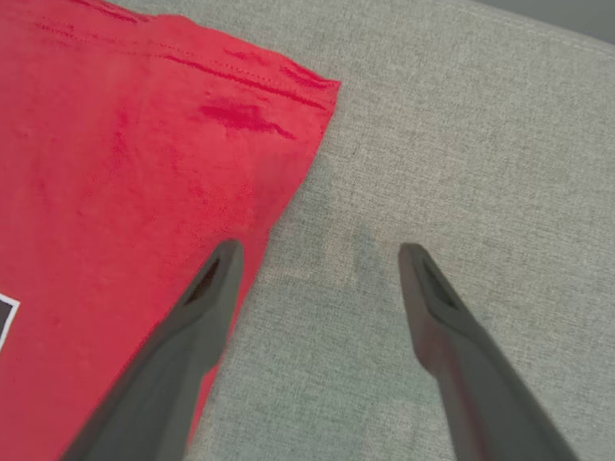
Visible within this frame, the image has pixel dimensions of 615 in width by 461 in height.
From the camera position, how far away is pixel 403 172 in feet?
0.64

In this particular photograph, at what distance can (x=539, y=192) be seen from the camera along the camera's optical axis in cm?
19.7

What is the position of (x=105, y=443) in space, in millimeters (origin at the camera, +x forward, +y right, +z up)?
(59, -30, -32)

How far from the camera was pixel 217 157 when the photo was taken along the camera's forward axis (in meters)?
0.18

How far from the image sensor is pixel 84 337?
0.619 feet

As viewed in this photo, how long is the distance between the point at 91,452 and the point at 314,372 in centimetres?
14.7

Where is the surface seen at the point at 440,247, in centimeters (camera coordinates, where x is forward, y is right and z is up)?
(19.5, 6.5, -0.8)

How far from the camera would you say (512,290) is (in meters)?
0.20

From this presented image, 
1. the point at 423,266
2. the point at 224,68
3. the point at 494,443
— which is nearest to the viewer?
the point at 494,443

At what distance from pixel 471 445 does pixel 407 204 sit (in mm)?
140

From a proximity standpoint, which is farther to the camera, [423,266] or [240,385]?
[240,385]

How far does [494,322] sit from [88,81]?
23.1 cm

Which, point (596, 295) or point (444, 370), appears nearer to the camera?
point (444, 370)

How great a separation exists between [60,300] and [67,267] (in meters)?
0.02

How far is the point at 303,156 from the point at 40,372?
165 millimetres

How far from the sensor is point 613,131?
7.89 inches

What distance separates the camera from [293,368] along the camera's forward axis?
0.20m

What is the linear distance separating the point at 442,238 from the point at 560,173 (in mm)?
70

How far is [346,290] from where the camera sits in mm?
194

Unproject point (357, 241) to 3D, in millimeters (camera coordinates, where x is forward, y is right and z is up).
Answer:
(194, 24, -5)

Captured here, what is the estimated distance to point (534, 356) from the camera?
0.20m

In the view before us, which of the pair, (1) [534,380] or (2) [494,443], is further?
(1) [534,380]

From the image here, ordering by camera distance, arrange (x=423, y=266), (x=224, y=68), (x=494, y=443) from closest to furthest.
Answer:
1. (x=494, y=443)
2. (x=423, y=266)
3. (x=224, y=68)
